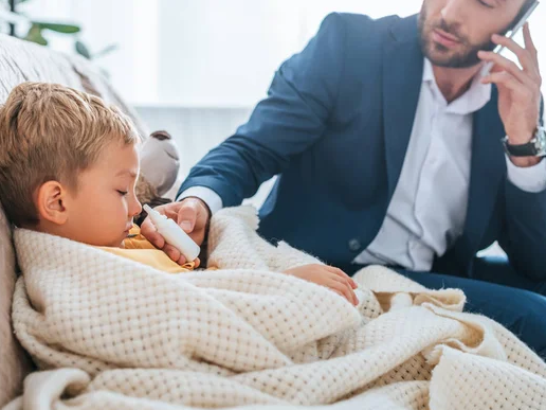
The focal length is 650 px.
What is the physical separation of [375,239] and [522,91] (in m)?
0.41

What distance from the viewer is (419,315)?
0.86 metres

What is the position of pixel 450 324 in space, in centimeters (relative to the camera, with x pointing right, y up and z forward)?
(22, -15, 83)

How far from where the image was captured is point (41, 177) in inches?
30.7

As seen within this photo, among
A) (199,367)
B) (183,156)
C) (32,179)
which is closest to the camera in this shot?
(199,367)

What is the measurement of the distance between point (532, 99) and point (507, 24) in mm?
191

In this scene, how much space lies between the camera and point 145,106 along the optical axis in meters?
2.53

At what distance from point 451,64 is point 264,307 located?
33.6 inches

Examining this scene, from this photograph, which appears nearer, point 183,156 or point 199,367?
point 199,367

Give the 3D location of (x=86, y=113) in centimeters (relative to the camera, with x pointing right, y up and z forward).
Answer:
(-23, 11, 81)

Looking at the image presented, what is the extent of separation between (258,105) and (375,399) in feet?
2.67

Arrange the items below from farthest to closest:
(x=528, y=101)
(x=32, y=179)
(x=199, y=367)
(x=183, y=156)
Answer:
(x=183, y=156)
(x=528, y=101)
(x=32, y=179)
(x=199, y=367)

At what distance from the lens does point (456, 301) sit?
932mm

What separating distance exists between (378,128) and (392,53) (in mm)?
159

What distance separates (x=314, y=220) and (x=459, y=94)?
420mm

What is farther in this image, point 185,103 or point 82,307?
point 185,103

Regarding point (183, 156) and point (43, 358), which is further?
point (183, 156)

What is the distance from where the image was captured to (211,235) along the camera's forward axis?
0.99 metres

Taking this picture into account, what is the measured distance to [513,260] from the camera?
1420mm

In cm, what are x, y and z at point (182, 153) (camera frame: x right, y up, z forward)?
(-35, 20, 252)

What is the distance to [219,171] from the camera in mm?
1183

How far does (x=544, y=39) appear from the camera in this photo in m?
2.21

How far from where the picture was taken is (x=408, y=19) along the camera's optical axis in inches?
54.3
